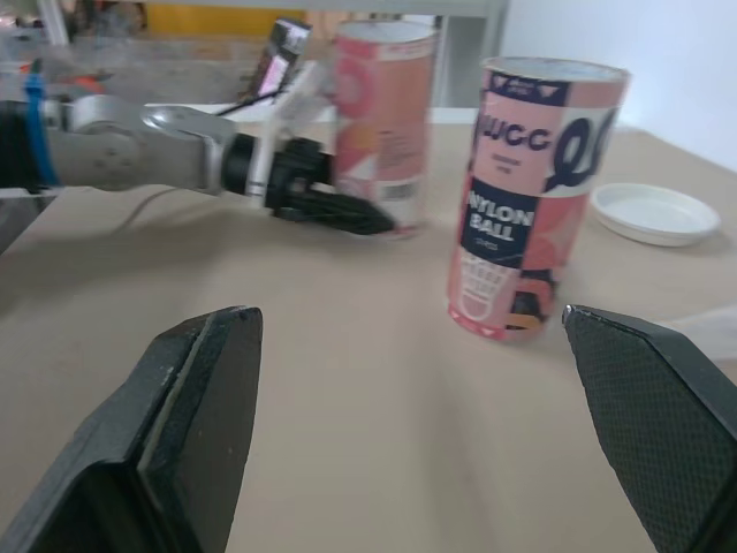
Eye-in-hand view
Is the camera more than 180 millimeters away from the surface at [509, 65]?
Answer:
Yes.
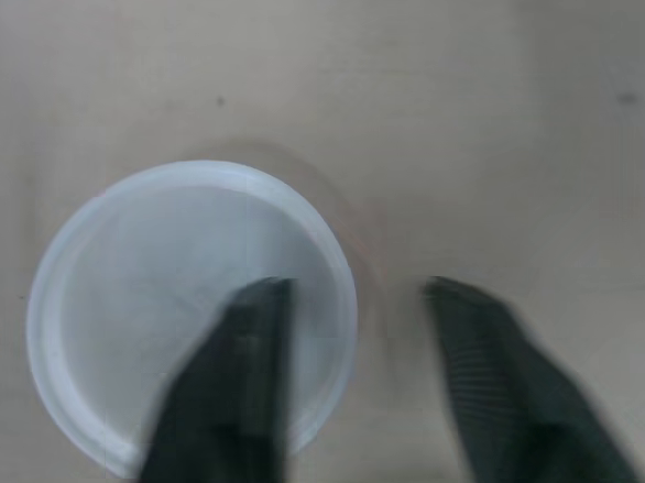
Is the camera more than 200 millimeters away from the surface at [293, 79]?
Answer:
No.
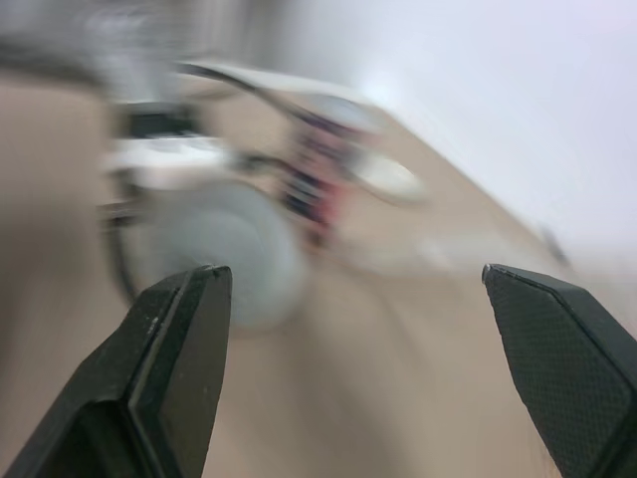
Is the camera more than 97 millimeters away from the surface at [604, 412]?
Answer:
No.
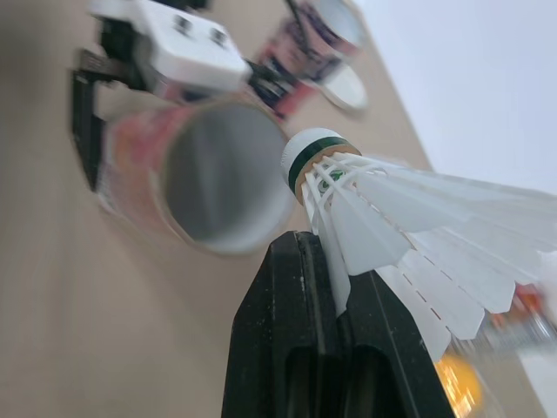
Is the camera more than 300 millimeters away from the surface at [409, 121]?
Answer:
Yes.
